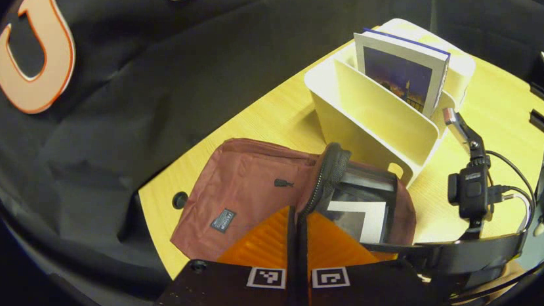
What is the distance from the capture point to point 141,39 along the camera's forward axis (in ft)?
0.86

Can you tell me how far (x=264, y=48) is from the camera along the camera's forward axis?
448mm

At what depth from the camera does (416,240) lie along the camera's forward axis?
10.68 inches

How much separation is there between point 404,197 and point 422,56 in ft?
0.78

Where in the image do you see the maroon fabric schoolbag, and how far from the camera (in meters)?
[245,190], 0.369 meters

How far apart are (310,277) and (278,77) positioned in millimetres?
581

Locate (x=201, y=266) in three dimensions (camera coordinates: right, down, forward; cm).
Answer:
(-3.1, 5.7, 7.5)

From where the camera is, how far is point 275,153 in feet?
1.22

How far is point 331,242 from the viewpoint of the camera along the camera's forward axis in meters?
0.10

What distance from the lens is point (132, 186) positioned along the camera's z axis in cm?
52.6

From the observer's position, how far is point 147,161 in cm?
50.1

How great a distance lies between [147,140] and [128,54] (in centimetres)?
25.0

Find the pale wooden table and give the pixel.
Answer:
(487, 104)

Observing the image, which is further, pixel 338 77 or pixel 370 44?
pixel 338 77

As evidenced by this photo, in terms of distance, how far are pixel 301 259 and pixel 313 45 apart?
2.022 feet

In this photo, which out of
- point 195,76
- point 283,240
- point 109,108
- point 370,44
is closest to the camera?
point 283,240

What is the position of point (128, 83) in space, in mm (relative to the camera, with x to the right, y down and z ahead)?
(-285, -139, 317)

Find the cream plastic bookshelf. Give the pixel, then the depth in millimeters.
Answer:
(376, 117), 365 millimeters

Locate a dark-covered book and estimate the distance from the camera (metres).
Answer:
(402,73), 0.256 metres

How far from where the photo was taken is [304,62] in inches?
22.87

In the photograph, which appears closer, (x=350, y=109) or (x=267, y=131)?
(x=350, y=109)
